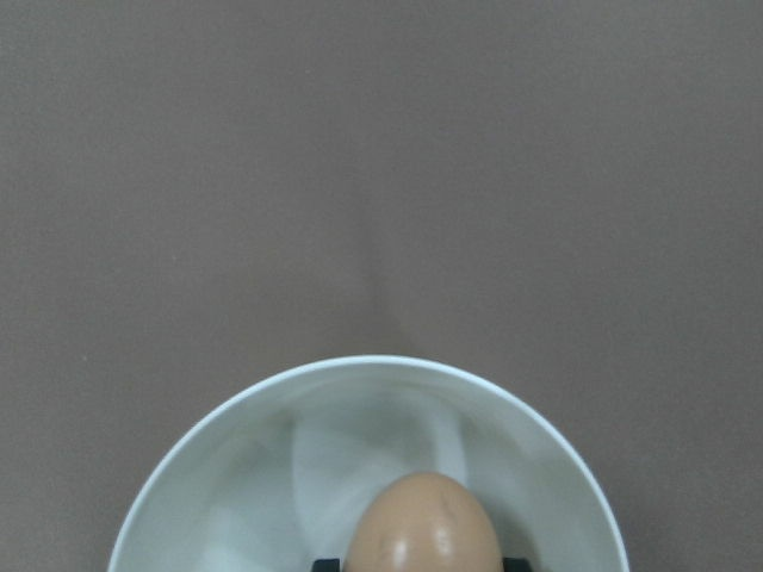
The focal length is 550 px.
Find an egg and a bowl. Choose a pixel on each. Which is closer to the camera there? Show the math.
Egg: pixel (425, 524), depth ≈ 14.0 cm
Bowl: pixel (266, 487), depth ≈ 16.4 cm
Comparison: 14.0 < 16.4
Closer to the camera: egg
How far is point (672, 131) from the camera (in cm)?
18.0
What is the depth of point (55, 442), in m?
0.17
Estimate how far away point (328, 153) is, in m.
0.18
